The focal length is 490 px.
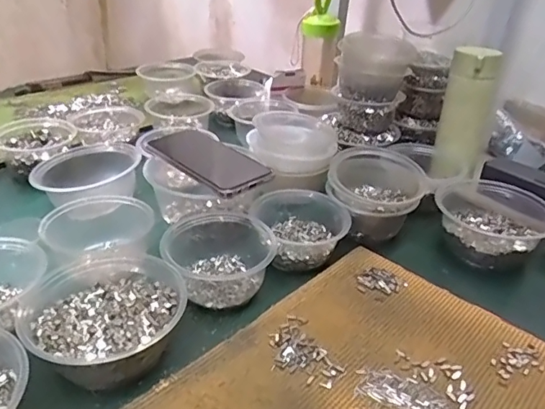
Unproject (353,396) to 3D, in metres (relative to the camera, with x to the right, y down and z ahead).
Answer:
(0.067, 0.158, 0.402)

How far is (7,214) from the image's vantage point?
624mm

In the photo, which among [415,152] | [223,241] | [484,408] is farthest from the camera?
[415,152]

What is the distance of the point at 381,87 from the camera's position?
2.417 feet

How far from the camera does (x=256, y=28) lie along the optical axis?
1.321 m

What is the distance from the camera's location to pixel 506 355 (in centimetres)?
44.1

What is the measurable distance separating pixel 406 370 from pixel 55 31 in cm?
176.2

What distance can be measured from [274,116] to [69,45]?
142.3 centimetres

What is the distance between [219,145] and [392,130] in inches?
12.30

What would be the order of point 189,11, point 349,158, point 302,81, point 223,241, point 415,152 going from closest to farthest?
point 223,241, point 349,158, point 415,152, point 302,81, point 189,11

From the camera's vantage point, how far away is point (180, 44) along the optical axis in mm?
1587

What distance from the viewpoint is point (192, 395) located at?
0.400 meters

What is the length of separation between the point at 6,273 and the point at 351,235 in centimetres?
38.5

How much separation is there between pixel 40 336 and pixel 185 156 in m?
0.300

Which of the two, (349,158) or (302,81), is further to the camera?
(302,81)

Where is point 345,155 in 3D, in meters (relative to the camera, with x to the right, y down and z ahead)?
(0.096, -0.064, 0.639)

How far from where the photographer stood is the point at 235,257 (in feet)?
1.795

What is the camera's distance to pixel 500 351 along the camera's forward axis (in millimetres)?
445

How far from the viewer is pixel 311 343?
0.446m

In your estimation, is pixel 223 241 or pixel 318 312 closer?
pixel 318 312

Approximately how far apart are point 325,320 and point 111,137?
1.576 feet

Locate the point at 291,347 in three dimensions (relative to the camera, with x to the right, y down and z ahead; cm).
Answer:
(1.7, 13.0, 44.2)

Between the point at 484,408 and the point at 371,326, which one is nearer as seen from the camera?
the point at 484,408
